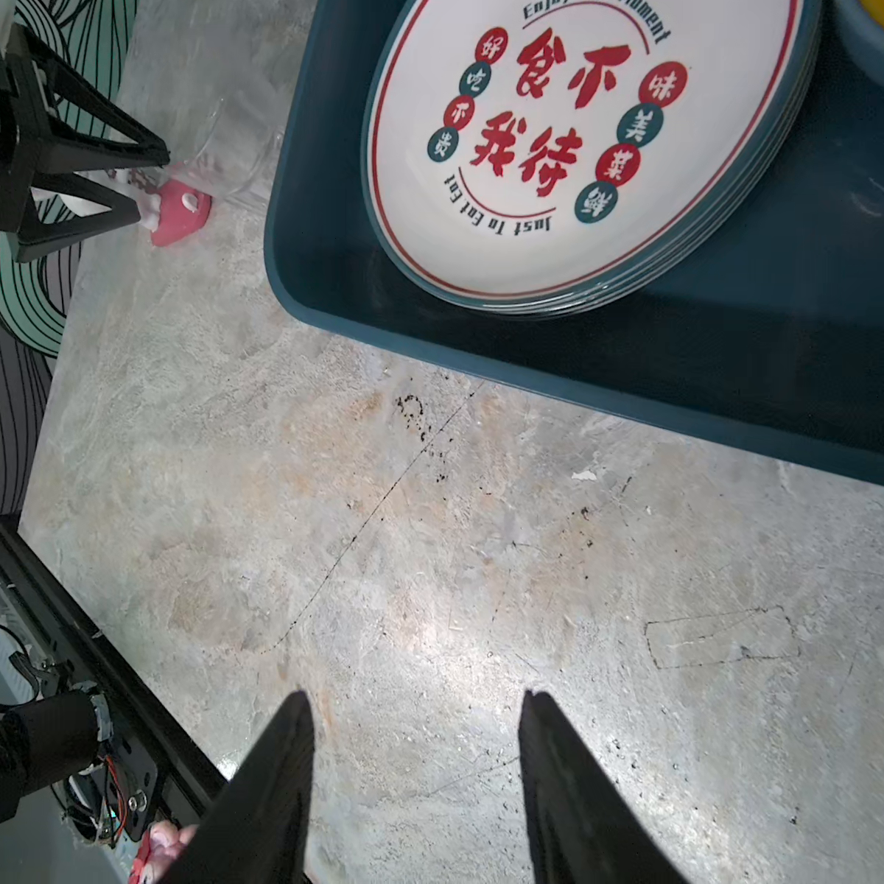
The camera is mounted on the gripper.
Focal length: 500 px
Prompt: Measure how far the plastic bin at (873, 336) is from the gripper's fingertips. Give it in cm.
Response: ~21.4 cm.

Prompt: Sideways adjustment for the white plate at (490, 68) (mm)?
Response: 42 mm to the right.

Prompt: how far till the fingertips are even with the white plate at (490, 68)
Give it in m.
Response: ~0.245 m.

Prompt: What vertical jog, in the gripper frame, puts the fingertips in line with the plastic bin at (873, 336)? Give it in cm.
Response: 3.5 cm up.

